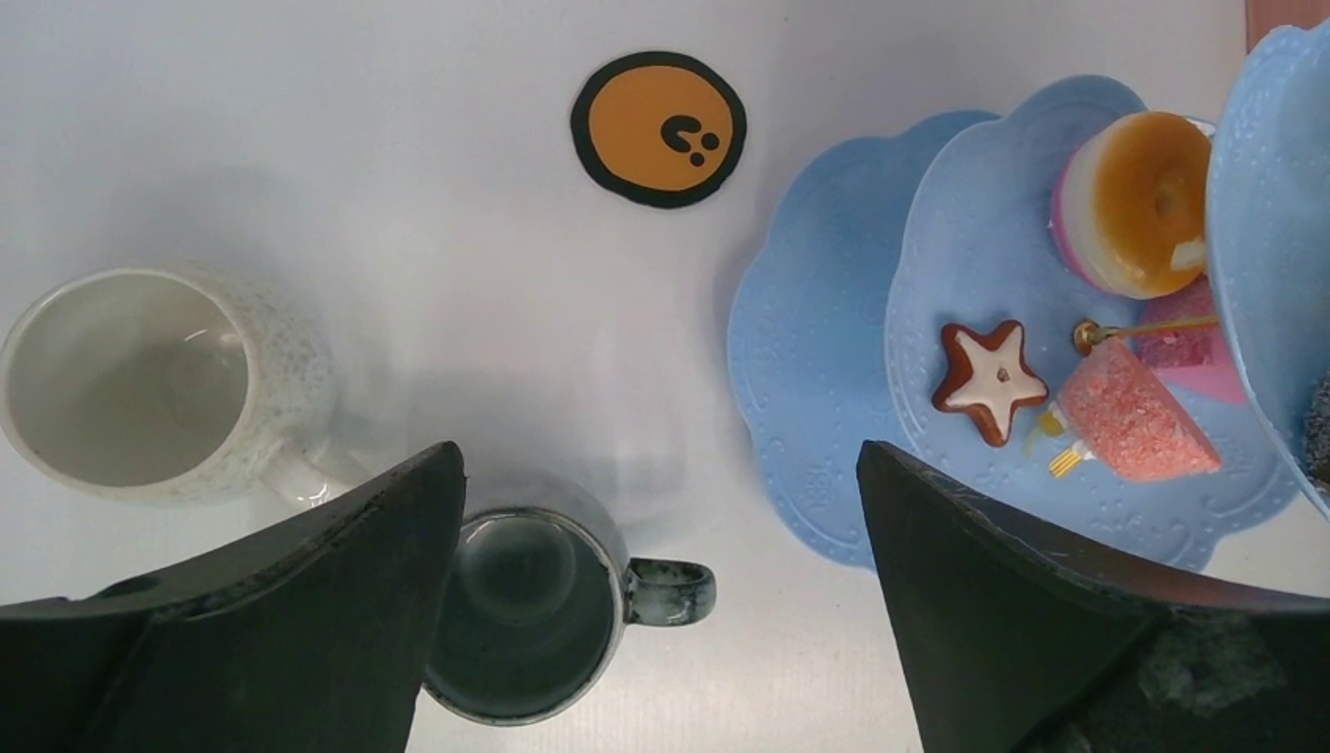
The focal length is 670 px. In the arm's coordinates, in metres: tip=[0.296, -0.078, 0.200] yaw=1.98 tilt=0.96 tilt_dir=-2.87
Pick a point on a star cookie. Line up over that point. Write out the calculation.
Star cookie: at (990, 385)
Going straight down, the gripper lands at: (590, 437)
Gap right in the picture: about 0.142 m
Gap up in the picture: about 0.021 m
Picture right, in the arm's axes = (cos(yaw), sin(yaw)) = (cos(1.98), sin(1.98)) = (-0.398, 0.917)
Picture up, in the arm's axes = (-sin(yaw), cos(yaw)) = (-0.917, -0.398)
Move = gap right * picture right + gap up * picture up = 0.142 * (-0.398, 0.917) + 0.021 * (-0.917, -0.398) = (-0.076, 0.122) m
Goal = tip + move = (0.296, -0.078) + (-0.076, 0.122) = (0.220, 0.044) m
Length of the move = sqrt((-0.076)^2 + 0.122^2) = 0.144 m
Lined up before the move (within 0.02 m)? 0.144 >= 0.02, so no
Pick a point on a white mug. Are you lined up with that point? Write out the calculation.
White mug: at (168, 392)
Going straight down, the gripper lands at: (590, 437)
Gap right in the picture: about -0.184 m
Gap up in the picture: about 0.021 m
Picture right, in the arm's axes = (cos(yaw), sin(yaw)) = (cos(1.98), sin(1.98)) = (-0.398, 0.917)
Picture up, in the arm's axes = (-sin(yaw), cos(yaw)) = (-0.917, -0.398)
Move = gap right * picture right + gap up * picture up = -0.184 * (-0.398, 0.917) + 0.021 * (-0.917, -0.398) = (0.054, -0.177) m
Goal = tip + move = (0.296, -0.078) + (0.054, -0.177) = (0.350, -0.255) m
Length of the move = sqrt(0.054^2 + (-0.177)^2) = 0.185 m
Lined up (within 0.02 m)? 0.185 >= 0.02, so no
